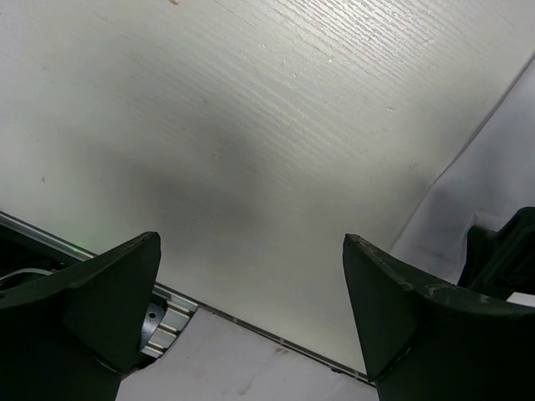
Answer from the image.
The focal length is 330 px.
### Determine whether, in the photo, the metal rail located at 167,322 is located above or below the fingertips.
Below.

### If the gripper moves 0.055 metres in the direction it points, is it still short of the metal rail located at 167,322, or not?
No.

